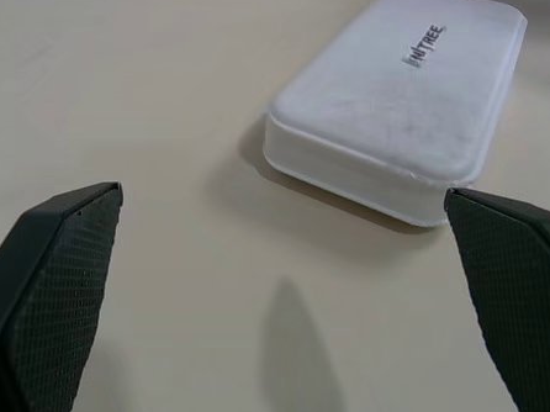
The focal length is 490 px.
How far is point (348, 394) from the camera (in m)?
0.130
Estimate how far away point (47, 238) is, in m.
0.070
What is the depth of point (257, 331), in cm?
14.4
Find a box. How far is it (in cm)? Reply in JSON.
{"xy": [400, 96], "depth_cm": 19.0}
